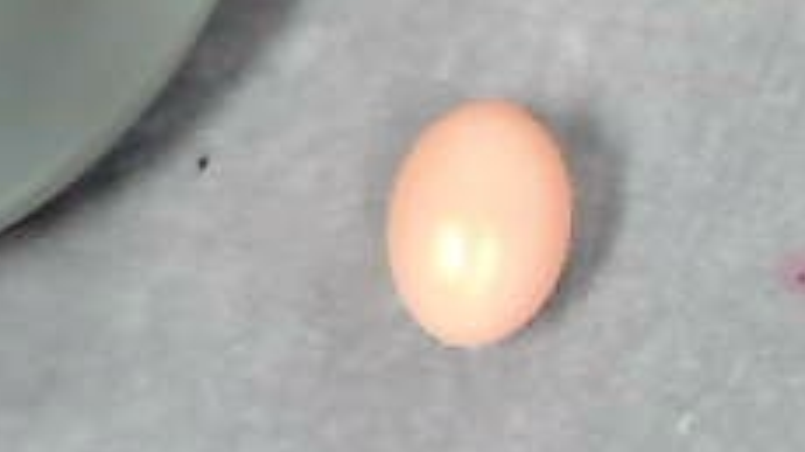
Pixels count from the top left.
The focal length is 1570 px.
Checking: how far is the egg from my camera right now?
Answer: approximately 14.2 inches
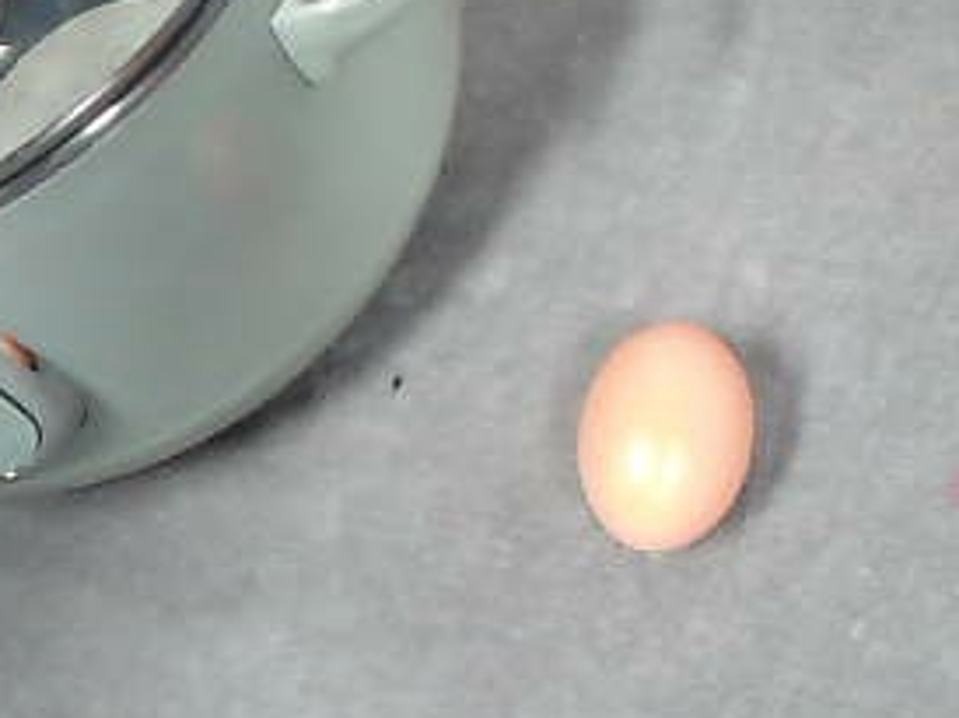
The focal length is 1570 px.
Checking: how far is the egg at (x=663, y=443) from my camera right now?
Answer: approximately 14.8 inches
